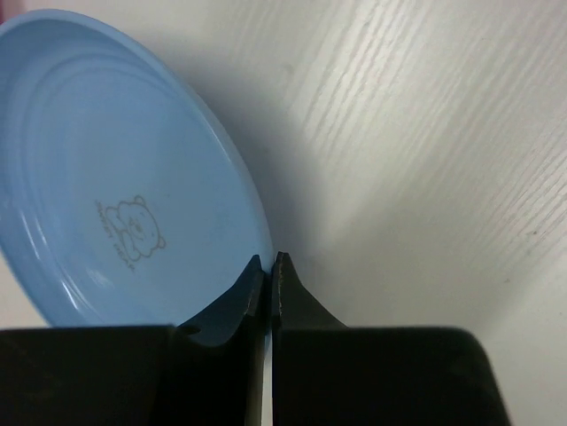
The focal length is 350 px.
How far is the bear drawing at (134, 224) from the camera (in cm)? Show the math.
Real span ≈ 3.2 cm
Edges: (121, 201), (150, 254)
Apparent span = sqrt((150 - 121)^2 + (254 - 201)^2) = 60 px
Distance = focal length * real span / apparent span = 350 * 3.2 / 60 = 18.7 cm
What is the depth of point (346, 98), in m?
0.149
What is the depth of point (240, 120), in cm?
16.5
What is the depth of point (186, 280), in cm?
18.6
